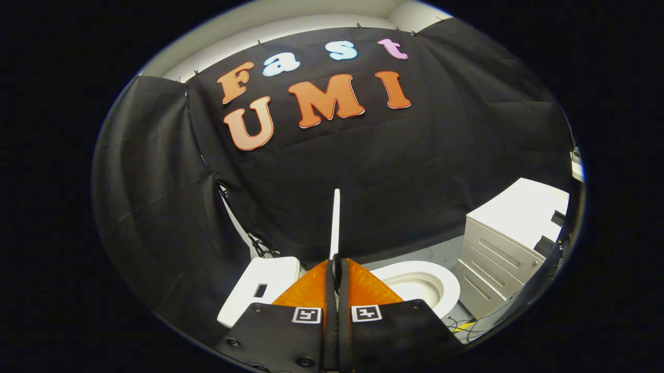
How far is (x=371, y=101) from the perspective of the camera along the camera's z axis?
0.912 m

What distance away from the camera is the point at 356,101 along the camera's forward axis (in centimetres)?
90.7

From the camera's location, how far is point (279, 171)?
1.063m

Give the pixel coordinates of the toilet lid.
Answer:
(335,217)

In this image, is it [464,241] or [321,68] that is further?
[321,68]

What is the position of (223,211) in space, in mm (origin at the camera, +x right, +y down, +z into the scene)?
(-826, 146, 1029)

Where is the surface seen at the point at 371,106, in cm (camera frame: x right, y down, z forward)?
(21.2, -62.8, 92.3)

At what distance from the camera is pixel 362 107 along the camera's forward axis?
922 millimetres

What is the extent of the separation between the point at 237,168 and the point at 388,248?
4.652ft

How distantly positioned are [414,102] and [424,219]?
1.014 m

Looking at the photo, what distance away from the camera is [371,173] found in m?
1.082

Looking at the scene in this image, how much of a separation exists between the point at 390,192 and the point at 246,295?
106.2cm

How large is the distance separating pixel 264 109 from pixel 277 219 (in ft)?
3.038

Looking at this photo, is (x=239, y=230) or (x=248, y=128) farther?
(x=239, y=230)

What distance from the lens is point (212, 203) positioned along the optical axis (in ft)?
3.060

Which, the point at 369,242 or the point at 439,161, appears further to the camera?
the point at 369,242

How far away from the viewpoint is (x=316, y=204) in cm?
116.9

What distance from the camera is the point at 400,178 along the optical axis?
1.096 m
